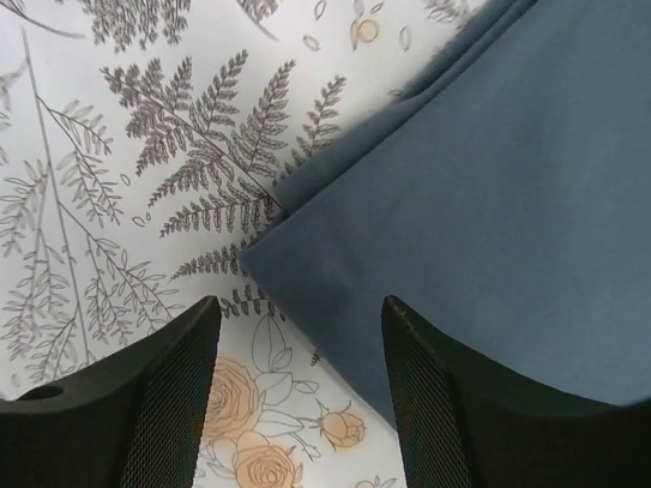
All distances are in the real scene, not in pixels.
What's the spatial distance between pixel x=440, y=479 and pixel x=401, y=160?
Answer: 9.9 cm
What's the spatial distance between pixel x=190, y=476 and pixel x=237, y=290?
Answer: 8.6 cm
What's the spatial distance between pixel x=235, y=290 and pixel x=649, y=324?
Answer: 15.3 cm
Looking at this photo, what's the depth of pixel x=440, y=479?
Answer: 8.8 cm
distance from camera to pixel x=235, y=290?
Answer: 18.9 cm
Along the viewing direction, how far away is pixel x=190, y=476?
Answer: 11.2 cm
